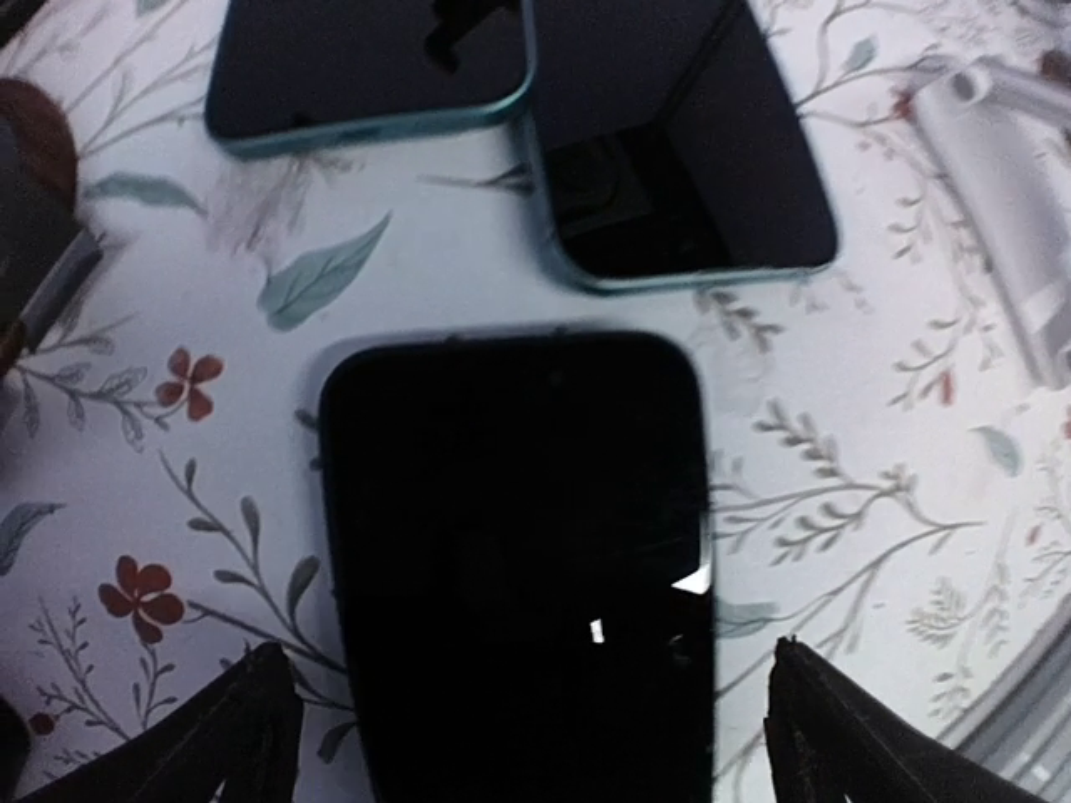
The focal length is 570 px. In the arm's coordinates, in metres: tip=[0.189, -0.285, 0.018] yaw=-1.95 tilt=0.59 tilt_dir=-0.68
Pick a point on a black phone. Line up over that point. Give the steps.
Black phone: at (678, 176)
Spot straight below the gripper: (526, 672)
Error right in the picture ≈ 0.030 m
Error up in the picture ≈ 0.097 m
Picture right, in the arm's axes = (cos(yaw), sin(yaw)) = (cos(-1.95), sin(-1.95)) = (-0.370, -0.929)
Picture up, in the arm's axes = (-sin(yaw), cos(yaw)) = (0.929, -0.370)
Move = error right × picture right + error up × picture up = 0.030 × (-0.370, -0.929) + 0.097 × (0.929, -0.370) = (0.079, -0.064) m
New position = tip + move = (0.189, -0.285) + (0.079, -0.064) = (0.268, -0.349) m
Length of the move = √(0.079² + (-0.064)²) = 0.102 m
Lined up already (within 0.02 m)? 0.102 ≥ 0.02, so no
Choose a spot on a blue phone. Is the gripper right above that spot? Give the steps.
Blue phone: at (310, 74)
Spot straight below the gripper: (526, 672)
Error right in the picture ≈ -0.046 m
Error up in the picture ≈ 0.116 m
Picture right, in the arm's axes = (cos(yaw), sin(yaw)) = (cos(-1.95), sin(-1.95)) = (-0.370, -0.929)
Picture up, in the arm's axes = (-sin(yaw), cos(yaw)) = (0.929, -0.370)
Move = error right × picture right + error up × picture up = -0.046 × (-0.370, -0.929) + 0.116 × (0.929, -0.370) = (0.125, 0.000) m
New position = tip + move = (0.189, -0.285) + (0.125, 0.000) = (0.314, -0.285) m
Length of the move = √(0.125² + 0.000²) = 0.125 m
Lined up (within 0.02 m)? 0.125 ≥ 0.02, so no
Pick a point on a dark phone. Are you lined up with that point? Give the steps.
Dark phone: at (514, 484)
Spot straight below the gripper: (526, 672)
Error right in the picture ≈ -0.002 m
Error up in the picture ≈ 0.036 m
Picture right, in the arm's axes = (cos(yaw), sin(yaw)) = (cos(-1.95), sin(-1.95)) = (-0.370, -0.929)
Picture up, in the arm's axes = (-sin(yaw), cos(yaw)) = (0.929, -0.370)
Move = error right × picture right + error up × picture up = -0.002 × (-0.370, -0.929) + 0.036 × (0.929, -0.370) = (0.034, -0.011) m
New position = tip + move = (0.189, -0.285) + (0.034, -0.011) = (0.223, -0.296) m
Length of the move = √(0.034² + (-0.011)²) = 0.036 m
Lined up (within 0.02 m)? 0.036 ≥ 0.02, so no
